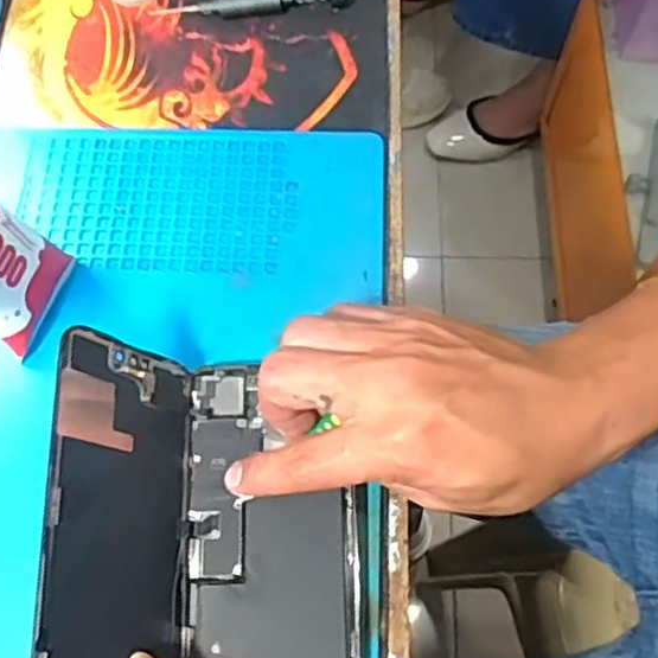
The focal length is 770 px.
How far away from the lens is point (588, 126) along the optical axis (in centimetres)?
115.1

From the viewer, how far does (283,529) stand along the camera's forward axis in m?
0.33

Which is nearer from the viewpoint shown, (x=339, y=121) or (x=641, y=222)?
(x=339, y=121)

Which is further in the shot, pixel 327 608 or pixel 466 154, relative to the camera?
pixel 466 154

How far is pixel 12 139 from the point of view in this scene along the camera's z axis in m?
0.42

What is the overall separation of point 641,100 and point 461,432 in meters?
0.79

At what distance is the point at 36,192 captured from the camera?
40.6 centimetres

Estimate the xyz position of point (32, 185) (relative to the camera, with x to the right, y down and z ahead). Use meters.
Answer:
(-0.157, -0.076, 0.409)

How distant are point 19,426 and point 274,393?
140 millimetres

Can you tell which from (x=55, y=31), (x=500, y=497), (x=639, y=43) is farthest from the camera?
(x=639, y=43)

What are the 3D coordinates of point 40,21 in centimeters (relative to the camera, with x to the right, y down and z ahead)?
(-16.8, -17.9, 45.4)

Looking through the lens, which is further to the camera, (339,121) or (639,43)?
(639,43)

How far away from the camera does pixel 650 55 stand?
0.93m

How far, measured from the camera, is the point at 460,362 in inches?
11.69

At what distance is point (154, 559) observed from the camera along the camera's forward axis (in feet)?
1.02

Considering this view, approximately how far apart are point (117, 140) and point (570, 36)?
2.716 feet

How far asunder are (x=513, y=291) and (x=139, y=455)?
945 millimetres

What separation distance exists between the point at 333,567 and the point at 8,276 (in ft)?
0.61

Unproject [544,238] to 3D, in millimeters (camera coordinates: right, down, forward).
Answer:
(332, -138, 1199)

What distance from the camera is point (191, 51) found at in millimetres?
442

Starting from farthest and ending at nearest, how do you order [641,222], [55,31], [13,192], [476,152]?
1. [476,152]
2. [641,222]
3. [55,31]
4. [13,192]

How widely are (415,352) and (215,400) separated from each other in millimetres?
103

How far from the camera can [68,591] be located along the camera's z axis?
26.7cm
